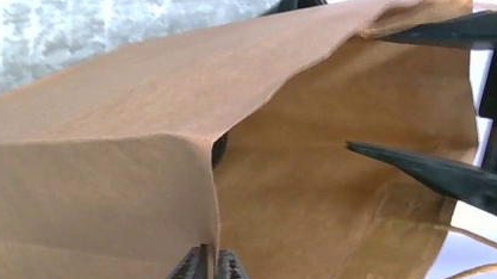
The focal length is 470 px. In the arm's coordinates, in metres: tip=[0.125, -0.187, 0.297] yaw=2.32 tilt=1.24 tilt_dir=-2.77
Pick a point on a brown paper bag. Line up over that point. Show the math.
Brown paper bag: pixel (54, 198)
Going straight down, the gripper lands at: (115, 262)
Error right in the picture ≈ -0.021 m
Error up in the picture ≈ 0.025 m
Picture right, in the arm's axes = (cos(yaw), sin(yaw)) = (cos(2.32), sin(2.32)) = (-0.681, 0.732)
Picture up, in the arm's axes = (-sin(yaw), cos(yaw)) = (-0.732, -0.681)
Move = error right × picture right + error up × picture up = -0.021 × (-0.681, 0.732) + 0.025 × (-0.732, -0.681) = (-0.004, -0.032) m
New position = tip + move = (0.125, -0.187) + (-0.004, -0.032) = (0.121, -0.219) m
Length of the move = √((-0.004)² + (-0.032)²) = 0.032 m
Already lined up (within 0.02 m)? 0.032 ≥ 0.02, so no
